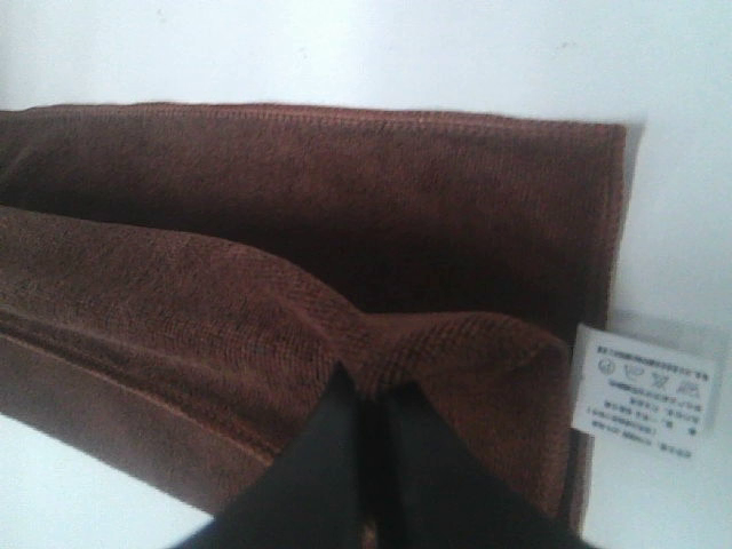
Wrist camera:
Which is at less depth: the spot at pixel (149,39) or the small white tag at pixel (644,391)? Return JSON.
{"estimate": "small white tag at pixel (644,391)"}

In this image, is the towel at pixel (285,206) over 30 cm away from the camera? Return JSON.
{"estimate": false}

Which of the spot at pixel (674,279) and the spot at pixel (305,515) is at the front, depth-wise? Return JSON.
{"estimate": "spot at pixel (305,515)"}

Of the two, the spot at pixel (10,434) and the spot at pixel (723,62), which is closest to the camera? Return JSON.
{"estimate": "spot at pixel (723,62)"}

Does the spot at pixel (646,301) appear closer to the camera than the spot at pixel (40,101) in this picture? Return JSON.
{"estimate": true}

